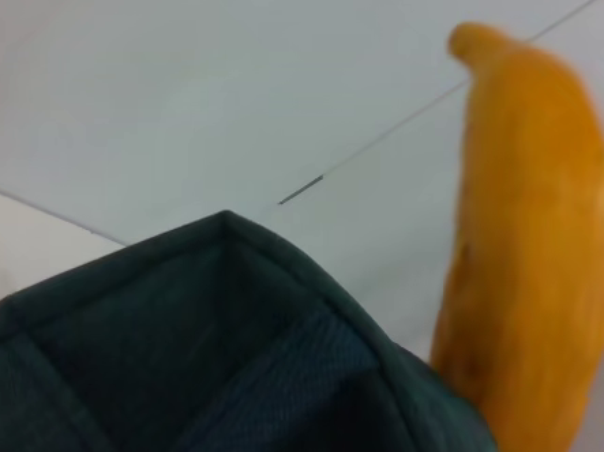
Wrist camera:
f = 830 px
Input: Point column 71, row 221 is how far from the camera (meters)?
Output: That's 0.576 meters.
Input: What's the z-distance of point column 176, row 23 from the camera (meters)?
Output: I'd estimate 0.444 meters.
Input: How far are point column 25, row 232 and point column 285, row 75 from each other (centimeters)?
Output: Roughly 19.4 centimeters.
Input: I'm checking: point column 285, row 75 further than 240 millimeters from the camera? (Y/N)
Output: Y
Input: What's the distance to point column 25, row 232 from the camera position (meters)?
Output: Its depth is about 0.518 meters.
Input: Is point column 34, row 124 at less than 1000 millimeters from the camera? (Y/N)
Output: Y
